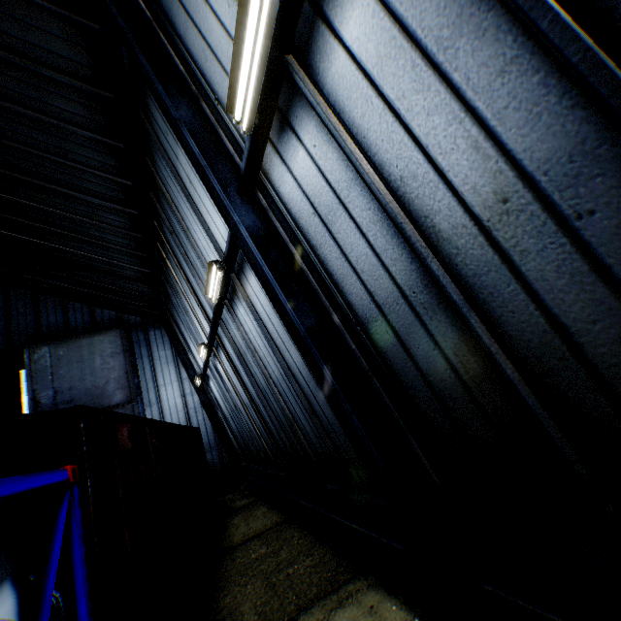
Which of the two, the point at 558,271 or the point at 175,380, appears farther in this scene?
the point at 175,380

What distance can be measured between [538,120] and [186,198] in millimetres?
6955

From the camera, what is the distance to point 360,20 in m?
2.37

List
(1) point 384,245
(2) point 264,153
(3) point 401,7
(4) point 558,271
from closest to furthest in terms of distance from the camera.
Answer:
(4) point 558,271 < (3) point 401,7 < (1) point 384,245 < (2) point 264,153

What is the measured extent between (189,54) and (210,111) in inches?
31.3

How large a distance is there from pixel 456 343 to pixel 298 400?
4.48 m

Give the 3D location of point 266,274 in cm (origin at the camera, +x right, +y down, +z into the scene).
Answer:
(-58, -48, 409)

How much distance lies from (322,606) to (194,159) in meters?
6.98

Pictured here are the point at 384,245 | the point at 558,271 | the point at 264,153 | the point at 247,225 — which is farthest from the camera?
the point at 247,225

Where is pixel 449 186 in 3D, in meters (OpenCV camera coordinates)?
(1.04, -0.92, 2.31)

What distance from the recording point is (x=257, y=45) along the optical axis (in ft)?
8.88

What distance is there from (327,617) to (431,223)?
5521mm

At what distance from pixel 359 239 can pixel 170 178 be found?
6.69 m

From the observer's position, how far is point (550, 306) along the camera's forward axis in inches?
81.9

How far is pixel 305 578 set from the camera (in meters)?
5.67

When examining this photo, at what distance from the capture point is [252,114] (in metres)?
3.24

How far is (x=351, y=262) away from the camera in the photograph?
11.6 feet

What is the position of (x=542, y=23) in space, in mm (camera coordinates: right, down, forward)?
(1146, -1414, 1531)

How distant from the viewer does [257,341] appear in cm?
733

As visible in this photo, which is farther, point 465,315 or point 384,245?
point 384,245

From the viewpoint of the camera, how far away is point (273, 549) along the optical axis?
292 inches

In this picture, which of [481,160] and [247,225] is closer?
[481,160]

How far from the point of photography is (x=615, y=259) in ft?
5.68
